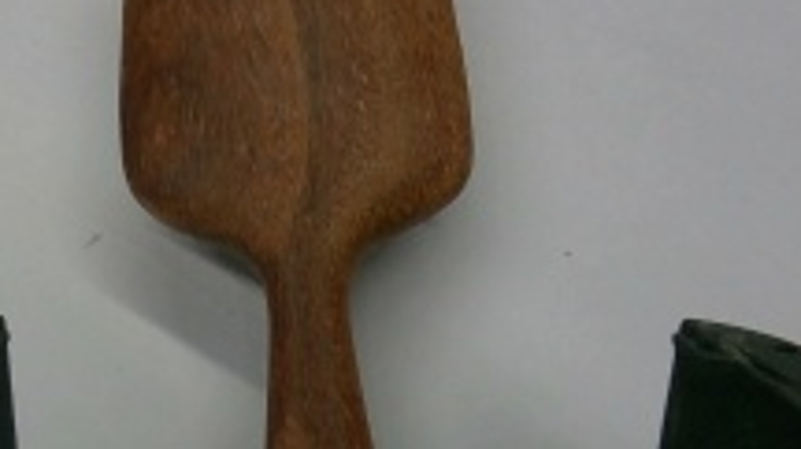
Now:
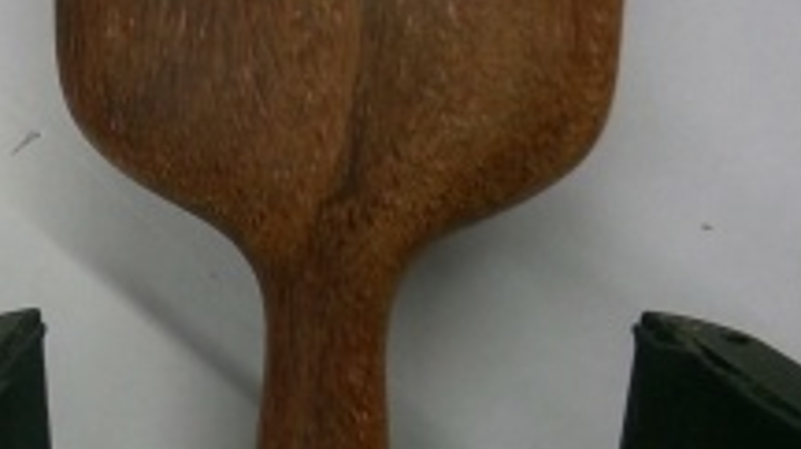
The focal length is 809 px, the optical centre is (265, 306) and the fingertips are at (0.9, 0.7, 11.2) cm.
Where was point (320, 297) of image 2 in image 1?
[301, 273]
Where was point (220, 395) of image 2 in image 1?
[238, 391]
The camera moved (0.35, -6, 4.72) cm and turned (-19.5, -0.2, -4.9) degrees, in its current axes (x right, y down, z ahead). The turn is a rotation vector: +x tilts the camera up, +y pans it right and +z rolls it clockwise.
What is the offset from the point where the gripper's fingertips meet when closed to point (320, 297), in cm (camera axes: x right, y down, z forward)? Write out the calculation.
In image 1: (301, 273)
Lens distortion: small
Corrected for the turn = (301, 273) rotated by (19.5, 0.2, 4.9) degrees = (322, -14)
Parallax in y = -14 - 297 = -311 px
Pixels from centre = -14 - 306 = -320 px
Depth = (focal length · move down - pixels from centre · move ahead) / parallax = (809 · (-6) - (-320) · 4.72) / (-311) = (-4854 - (-1510.4)) / (-311) = -3343.6 / (-311) = 10.8 cm
Right of the camera = (x - centre x) · depth / focal length = (320 - 265) · 10.8 / 809 = 0.7 cm
Down from the camera = (y - centre y) · depth / focal length = (297 - 306) · 10.8 / 809 = -0.1 cm
From the fingertips = (right, down, depth) - fingertips = (0.7, -0.1, 10.8) - (0.9, 0.7, 11.2) = (-0.2, -0.8, -0.4) cm
Between the fingers? yes
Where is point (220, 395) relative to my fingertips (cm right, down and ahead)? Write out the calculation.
In image 1: (238, 391)
Lens distortion: small
Corrected for the turn = (238, 391) rotated by (19.5, 0.2, 4.9) degrees = (245, 109)
Parallax in y = 109 - 395 = -286 px
Pixels from centre = 109 - 306 = -197 px
Depth = (focal length · move down - pixels from centre · move ahead) / parallax = (809 · (-6) - (-197) · 4.72) / (-286) = (-4854 - (-929.84)) / (-286) = -3924.16 / (-286) = 13.7 cm
Right of the camera = (x - centre x) · depth / focal length = (220 - 265) · 13.7 / 809 = -0.8 cm
Down from the camera = (y - centre y) · depth / focal length = (395 - 306) · 13.7 / 809 = 1.5 cm
From the fingertips = (right, down, depth) - fingertips = (-0.8, 1.5, 13.7) - (0.9, 0.7, 11.2) = (-1.7, 0.8, 2.5) cm
Between the fingers? no
